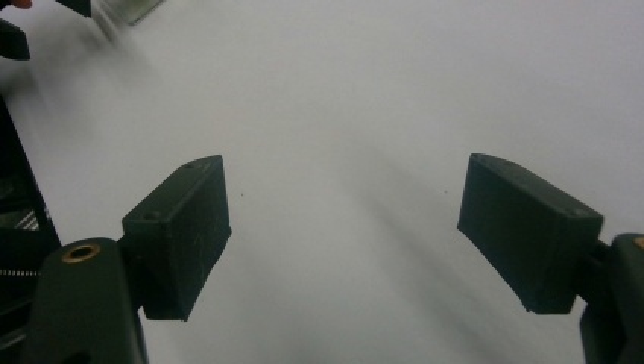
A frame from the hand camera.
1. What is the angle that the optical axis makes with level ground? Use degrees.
60°
